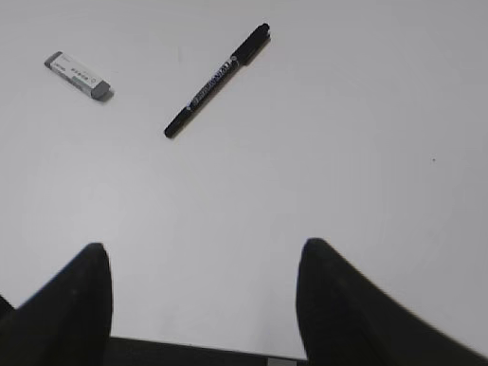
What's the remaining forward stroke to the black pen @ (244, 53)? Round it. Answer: About 30 cm
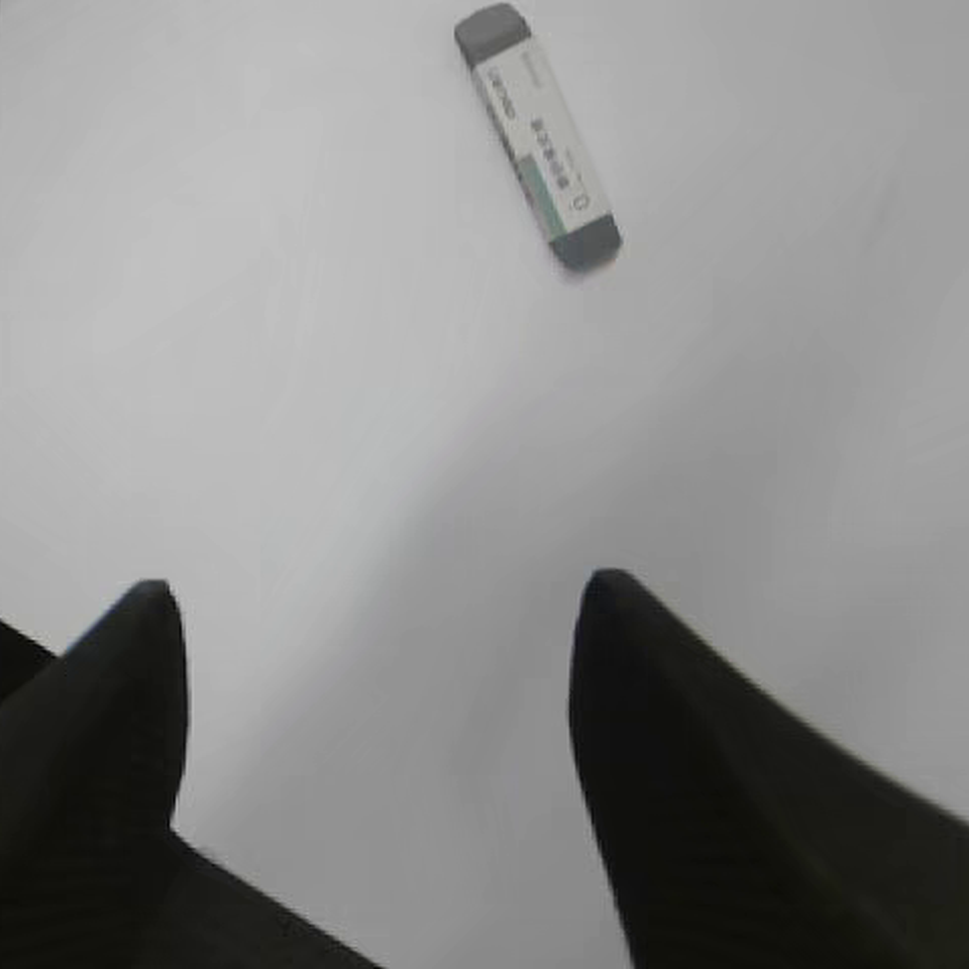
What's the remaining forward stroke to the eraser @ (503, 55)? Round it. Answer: About 15 cm
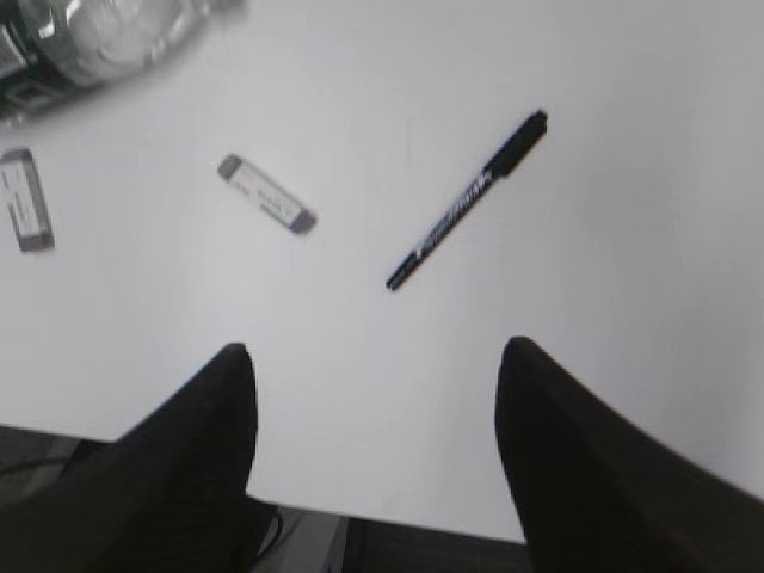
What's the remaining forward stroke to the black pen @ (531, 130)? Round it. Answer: About 23 cm
